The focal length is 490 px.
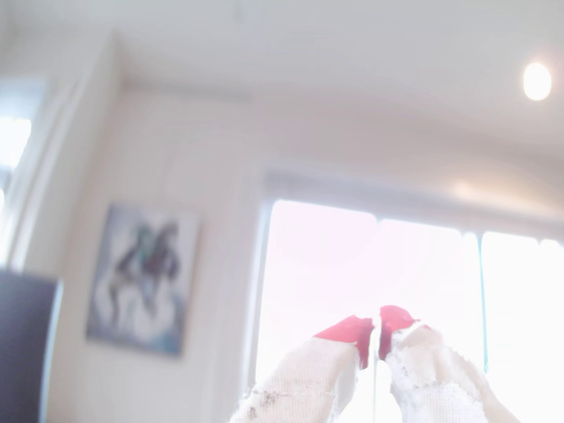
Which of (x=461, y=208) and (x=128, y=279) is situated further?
(x=461, y=208)

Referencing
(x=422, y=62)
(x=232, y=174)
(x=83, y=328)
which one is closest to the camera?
(x=83, y=328)

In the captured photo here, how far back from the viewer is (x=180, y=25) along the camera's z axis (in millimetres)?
1739

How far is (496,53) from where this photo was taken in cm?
162.2

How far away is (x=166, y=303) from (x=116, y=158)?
0.660m

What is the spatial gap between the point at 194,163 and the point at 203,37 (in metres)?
0.516

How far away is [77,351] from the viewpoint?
5.141 feet

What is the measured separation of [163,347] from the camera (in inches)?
63.33

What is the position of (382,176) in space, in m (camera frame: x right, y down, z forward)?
(0.412, -0.146, 1.967)

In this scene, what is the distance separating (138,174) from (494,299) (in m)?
1.551

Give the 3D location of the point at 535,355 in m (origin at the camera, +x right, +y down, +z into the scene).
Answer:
(1.063, 0.615, 1.738)

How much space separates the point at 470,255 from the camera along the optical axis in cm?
190.2

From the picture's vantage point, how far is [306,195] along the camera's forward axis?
193.4 centimetres

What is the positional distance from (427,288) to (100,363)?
1301 mm

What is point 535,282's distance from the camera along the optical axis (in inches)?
73.82

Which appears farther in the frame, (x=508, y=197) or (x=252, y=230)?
(x=508, y=197)

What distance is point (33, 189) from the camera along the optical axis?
1424 millimetres

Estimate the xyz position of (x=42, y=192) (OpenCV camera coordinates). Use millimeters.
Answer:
(-820, -70, 1427)

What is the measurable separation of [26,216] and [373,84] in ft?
4.699

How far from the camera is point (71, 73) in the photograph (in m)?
1.632

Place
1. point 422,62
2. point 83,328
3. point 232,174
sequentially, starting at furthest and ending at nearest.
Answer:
point 232,174
point 422,62
point 83,328

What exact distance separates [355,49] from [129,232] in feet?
3.645

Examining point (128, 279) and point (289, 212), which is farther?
point (289, 212)
